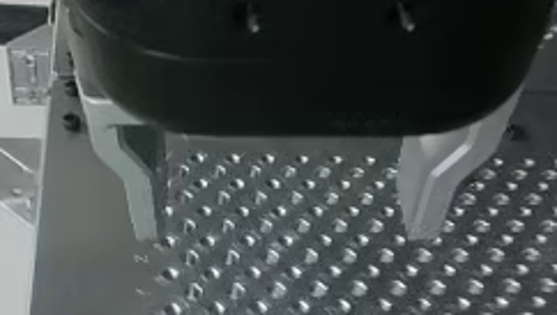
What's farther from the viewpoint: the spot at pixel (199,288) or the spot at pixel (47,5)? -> The spot at pixel (47,5) lies farther out.
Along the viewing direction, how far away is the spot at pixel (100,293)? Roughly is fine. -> Depth: 12 inches.
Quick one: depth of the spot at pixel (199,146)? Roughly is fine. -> 15 inches, roughly.
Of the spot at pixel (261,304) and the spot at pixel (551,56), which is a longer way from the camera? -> It would be the spot at pixel (551,56).
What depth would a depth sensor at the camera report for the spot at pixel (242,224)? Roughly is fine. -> Roughly 14 inches from the viewpoint.
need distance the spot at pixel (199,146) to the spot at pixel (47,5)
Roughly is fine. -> The distance is about 8 inches.
